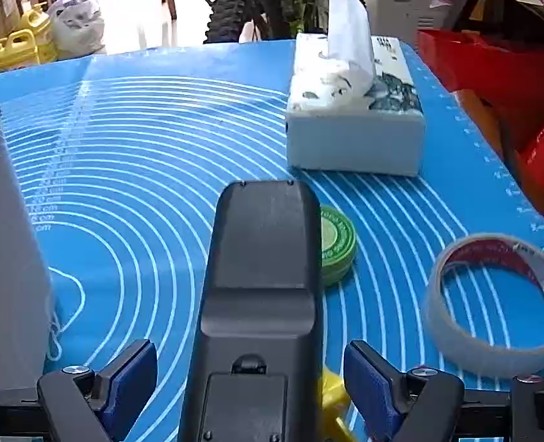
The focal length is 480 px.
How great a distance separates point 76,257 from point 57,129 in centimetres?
16.3

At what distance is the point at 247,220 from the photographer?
8.25 inches

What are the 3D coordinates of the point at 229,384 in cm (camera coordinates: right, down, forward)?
(-1.4, 5.3, 15.1)

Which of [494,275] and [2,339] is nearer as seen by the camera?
[2,339]

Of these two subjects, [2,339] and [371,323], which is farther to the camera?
[371,323]

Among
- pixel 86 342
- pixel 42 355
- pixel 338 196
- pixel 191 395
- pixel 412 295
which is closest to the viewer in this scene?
pixel 191 395

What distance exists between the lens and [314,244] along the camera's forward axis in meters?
0.20

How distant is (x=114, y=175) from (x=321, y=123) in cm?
15.0

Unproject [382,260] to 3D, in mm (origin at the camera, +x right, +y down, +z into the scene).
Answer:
(63, 22, 269)

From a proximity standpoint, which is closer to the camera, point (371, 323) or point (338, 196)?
point (371, 323)

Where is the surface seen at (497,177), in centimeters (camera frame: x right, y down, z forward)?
(16.7, -3.4, 32.7)

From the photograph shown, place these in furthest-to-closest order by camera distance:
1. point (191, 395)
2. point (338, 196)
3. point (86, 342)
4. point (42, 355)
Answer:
point (338, 196) > point (86, 342) > point (42, 355) > point (191, 395)

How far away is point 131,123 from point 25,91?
0.532 ft

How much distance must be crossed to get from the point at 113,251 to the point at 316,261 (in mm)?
138

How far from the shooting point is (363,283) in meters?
0.26

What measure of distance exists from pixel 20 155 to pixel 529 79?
0.91 metres

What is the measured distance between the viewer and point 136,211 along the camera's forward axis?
30.2 cm

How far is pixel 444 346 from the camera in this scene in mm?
219

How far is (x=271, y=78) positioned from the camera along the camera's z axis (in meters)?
0.43

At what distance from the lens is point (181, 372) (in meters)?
0.22

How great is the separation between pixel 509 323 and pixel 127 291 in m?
0.21

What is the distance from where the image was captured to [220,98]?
40.8cm

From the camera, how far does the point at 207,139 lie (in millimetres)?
362
